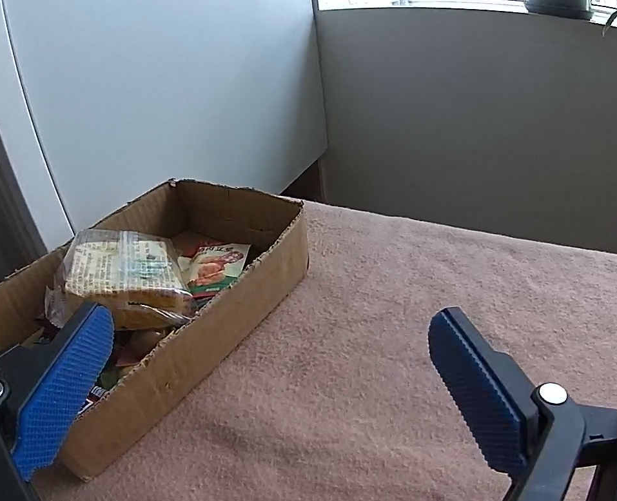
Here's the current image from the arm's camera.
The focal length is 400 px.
Depth of the surface at [391, 26] minus depth of the surface at [458, 298]? Reply in plain English. Answer: Roughly 36.2 cm farther from the camera.
Is the camera more than 14 cm away from the fuzzy pinkish-tan cloth @ [395, 434]? Answer: Yes
What depth would a depth sensor at the camera report for the surface at [313, 284]? Reply in plain English. Answer: Around 33.5 cm.
What's the distance from my viewpoint to the red-and-green pouch @ [216, 265]? Reply in plain English. Answer: That's 31.2 cm.
Is the surface at [345, 196] more in the foreground than the surface at [369, 300]? Answer: No
Given 60 cm, is the surface at [449, 206] nearer the camera than that? Answer: No
